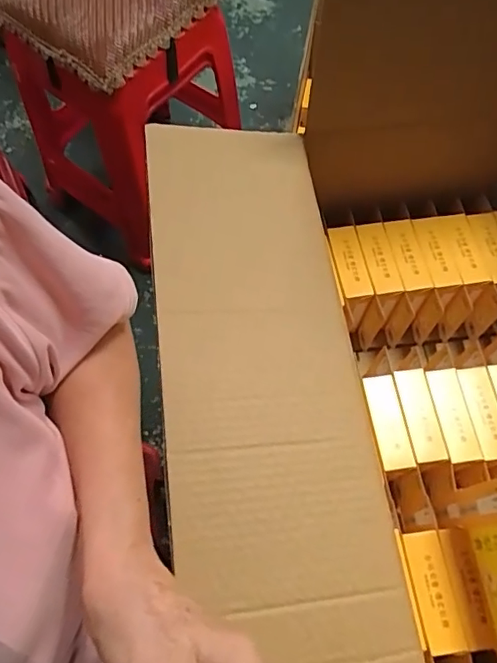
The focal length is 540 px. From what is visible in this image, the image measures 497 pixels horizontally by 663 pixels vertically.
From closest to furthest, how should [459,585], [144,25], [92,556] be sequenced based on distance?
1. [92,556]
2. [459,585]
3. [144,25]

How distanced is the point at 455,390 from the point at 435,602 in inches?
8.70

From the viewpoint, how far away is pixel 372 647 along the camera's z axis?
15.31 inches

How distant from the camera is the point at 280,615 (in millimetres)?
381

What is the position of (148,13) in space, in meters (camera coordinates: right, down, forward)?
(-0.177, -0.560, 0.919)

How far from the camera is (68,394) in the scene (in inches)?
13.52

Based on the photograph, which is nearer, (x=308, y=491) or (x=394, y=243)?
(x=308, y=491)

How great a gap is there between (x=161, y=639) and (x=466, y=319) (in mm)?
603

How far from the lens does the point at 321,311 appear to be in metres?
0.507

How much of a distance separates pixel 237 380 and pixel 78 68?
2.343ft

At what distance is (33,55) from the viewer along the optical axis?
3.160 ft

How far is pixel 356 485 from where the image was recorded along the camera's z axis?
17.23 inches

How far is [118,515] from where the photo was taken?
11.50 inches

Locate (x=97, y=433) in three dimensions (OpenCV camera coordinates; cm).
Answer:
(-9.4, 6.3, 33.2)

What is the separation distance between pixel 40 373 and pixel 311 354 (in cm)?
25.7

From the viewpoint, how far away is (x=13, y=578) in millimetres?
259

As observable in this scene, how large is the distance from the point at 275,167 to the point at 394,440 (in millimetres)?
326

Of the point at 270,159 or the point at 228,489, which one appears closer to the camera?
the point at 228,489

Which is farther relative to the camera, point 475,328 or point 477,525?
point 475,328

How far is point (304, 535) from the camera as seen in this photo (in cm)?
41.2

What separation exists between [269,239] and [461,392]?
0.285 metres

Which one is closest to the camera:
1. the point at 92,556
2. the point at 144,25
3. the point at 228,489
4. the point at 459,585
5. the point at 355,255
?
the point at 92,556

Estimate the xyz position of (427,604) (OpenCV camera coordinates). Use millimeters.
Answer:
(171, 261, 533)
